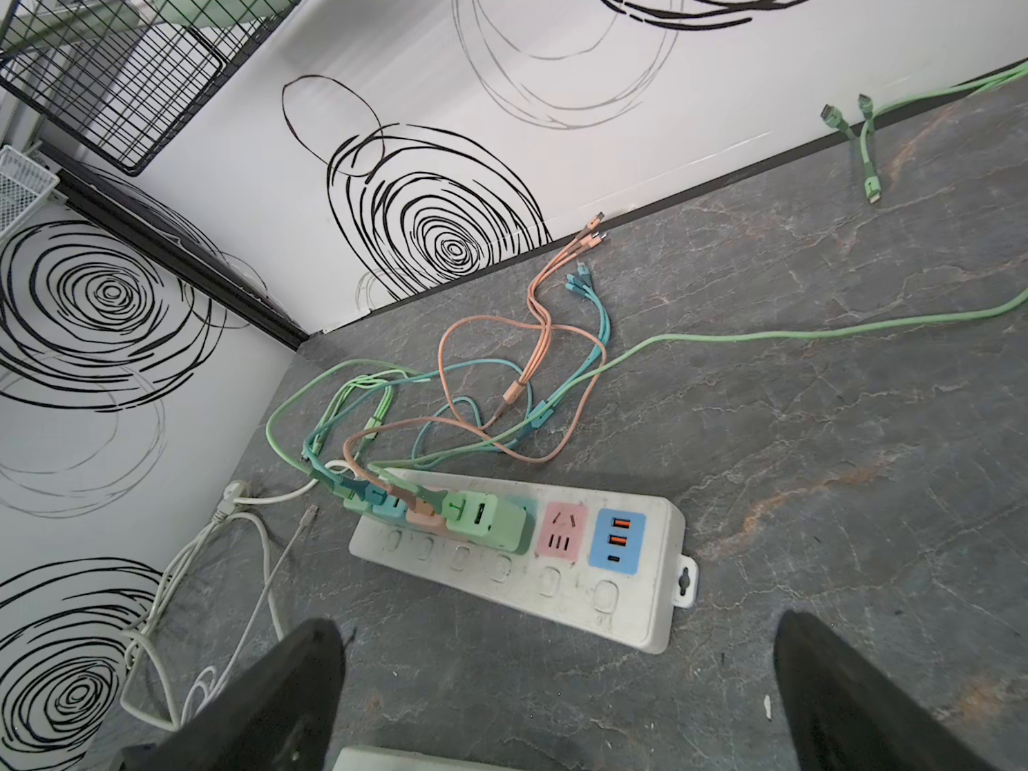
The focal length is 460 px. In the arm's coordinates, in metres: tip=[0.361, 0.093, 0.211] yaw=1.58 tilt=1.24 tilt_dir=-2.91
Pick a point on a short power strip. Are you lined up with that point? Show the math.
Short power strip: at (596, 572)
Going straight down, the gripper lands at: (772, 723)
Error right in the image ≈ -0.074 m
Error up in the image ≈ 0.073 m
Image right, in the arm's axes = (cos(yaw), sin(yaw)) = (cos(1.58), sin(1.58)) = (-0.009, 1.000)
Image up, in the arm's axes = (-sin(yaw), cos(yaw)) = (-1.000, -0.009)
Move = error right × image right + error up × image up = -0.074 × (-0.009, 1.000) + 0.073 × (-1.000, -0.009) = (-0.072, -0.075) m
Goal = tip + move = (0.361, 0.093) + (-0.072, -0.075) = (0.289, 0.018) m
Distance to move = √((-0.072)² + (-0.075)²) = 0.104 m
Lined up (within 0.02 m)? 0.104 ≥ 0.02, so no
